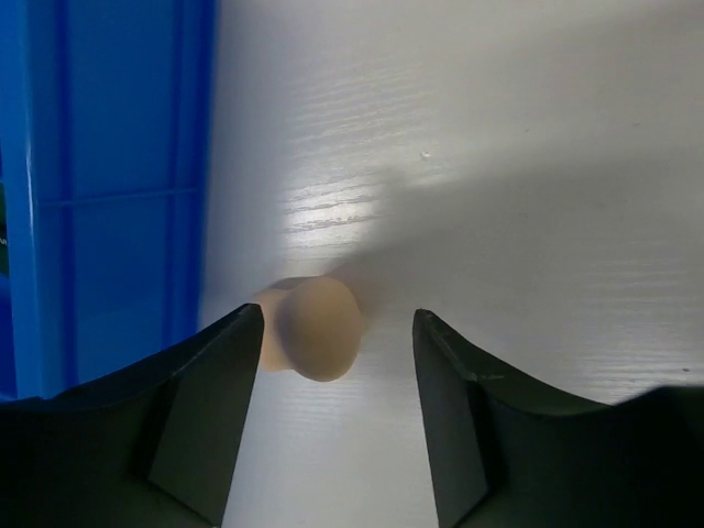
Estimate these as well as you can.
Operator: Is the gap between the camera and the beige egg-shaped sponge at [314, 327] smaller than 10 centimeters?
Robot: no
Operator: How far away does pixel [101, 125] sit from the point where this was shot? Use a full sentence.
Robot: The photo places pixel [101, 125] at a depth of 12.4 centimeters.
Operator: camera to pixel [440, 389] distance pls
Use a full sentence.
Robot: The camera sees pixel [440, 389] at a depth of 10.2 centimeters.
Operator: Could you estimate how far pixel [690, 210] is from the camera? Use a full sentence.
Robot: The depth of pixel [690, 210] is 14.2 centimeters.
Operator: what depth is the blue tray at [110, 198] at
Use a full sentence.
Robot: The camera's distance to the blue tray at [110, 198] comes out to 13.3 centimeters.
